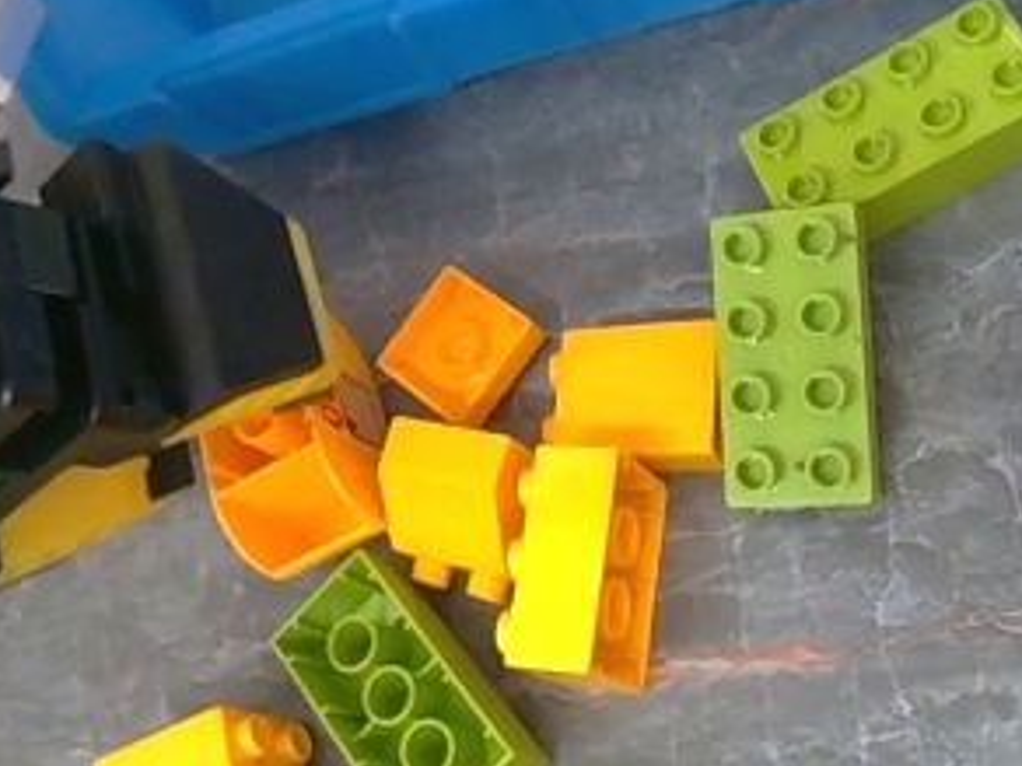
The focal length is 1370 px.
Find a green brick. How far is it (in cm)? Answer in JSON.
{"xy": [908, 117], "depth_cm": 29.8}
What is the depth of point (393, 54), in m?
0.344
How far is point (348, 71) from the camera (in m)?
0.351
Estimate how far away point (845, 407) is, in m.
0.285
